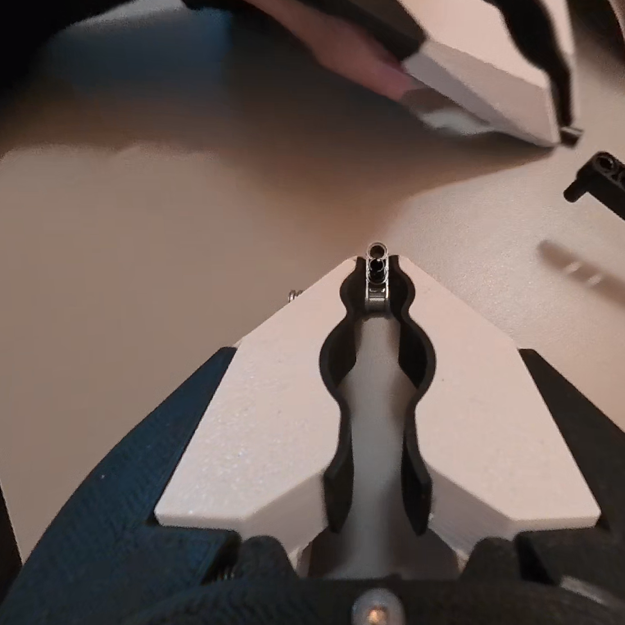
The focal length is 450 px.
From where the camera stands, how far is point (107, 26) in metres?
0.22

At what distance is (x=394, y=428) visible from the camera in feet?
0.46

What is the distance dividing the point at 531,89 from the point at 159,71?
0.15m

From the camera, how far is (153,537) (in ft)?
0.22

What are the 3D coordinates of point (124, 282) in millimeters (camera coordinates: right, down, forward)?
(-67, -12, 181)

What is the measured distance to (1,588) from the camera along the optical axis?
223 mm

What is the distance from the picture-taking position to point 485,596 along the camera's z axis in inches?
1.96

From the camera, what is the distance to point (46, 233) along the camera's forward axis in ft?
0.64

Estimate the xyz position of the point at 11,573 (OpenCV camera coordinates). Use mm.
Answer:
(-130, 116, 229)

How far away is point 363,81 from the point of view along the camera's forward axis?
145 mm

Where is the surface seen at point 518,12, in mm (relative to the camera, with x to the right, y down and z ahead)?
(63, -91, 126)

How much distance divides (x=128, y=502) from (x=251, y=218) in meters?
0.12

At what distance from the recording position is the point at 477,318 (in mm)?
99

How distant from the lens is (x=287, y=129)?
0.588 feet

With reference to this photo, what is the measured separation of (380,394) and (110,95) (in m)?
0.17
